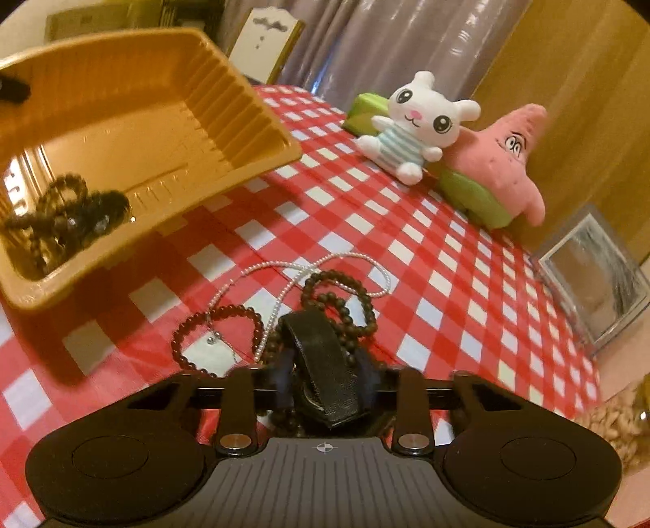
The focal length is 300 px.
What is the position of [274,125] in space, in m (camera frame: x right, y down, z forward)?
(-0.050, -0.152, 0.267)

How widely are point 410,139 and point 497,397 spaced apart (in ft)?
1.389

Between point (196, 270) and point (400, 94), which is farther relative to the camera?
point (400, 94)

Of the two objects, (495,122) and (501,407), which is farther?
(495,122)

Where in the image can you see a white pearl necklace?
[277,263]

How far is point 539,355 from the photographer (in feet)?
1.014

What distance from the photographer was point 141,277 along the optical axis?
180 millimetres

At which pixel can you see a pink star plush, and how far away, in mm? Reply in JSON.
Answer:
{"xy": [499, 163], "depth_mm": 391}

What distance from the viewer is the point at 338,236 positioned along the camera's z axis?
29.6cm

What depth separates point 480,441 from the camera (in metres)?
0.053

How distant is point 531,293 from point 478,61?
116.2 centimetres

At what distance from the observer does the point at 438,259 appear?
1.131 feet

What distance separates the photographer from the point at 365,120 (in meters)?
0.479

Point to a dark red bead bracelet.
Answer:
[215, 325]

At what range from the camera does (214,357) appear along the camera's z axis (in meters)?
0.170

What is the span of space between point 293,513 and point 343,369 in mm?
115

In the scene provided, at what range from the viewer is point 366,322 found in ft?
0.767

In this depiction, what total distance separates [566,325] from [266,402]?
543 millimetres

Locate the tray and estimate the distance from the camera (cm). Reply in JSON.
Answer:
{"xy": [134, 122], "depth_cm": 23.0}

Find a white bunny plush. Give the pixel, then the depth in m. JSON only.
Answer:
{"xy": [414, 122], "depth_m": 0.391}

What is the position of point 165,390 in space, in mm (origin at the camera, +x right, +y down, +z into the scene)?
(-45, 31, 74)

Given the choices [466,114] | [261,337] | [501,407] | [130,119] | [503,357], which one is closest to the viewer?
[501,407]
